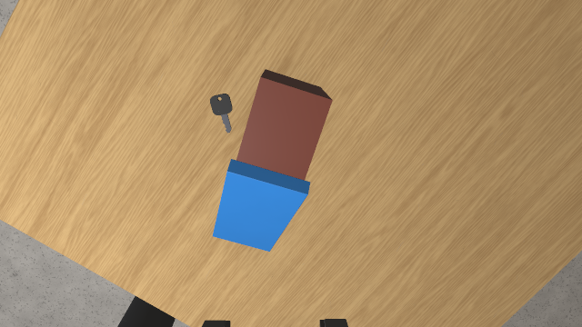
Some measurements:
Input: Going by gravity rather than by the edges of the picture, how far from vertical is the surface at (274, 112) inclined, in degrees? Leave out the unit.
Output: 90
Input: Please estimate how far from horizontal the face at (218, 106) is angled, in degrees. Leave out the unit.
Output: 0
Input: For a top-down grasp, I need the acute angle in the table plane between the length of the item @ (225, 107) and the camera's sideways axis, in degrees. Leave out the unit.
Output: 78
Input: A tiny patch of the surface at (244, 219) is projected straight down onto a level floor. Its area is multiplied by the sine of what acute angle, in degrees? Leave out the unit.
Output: 48
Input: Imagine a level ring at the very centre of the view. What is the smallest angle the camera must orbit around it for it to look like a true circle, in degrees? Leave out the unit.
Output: 17
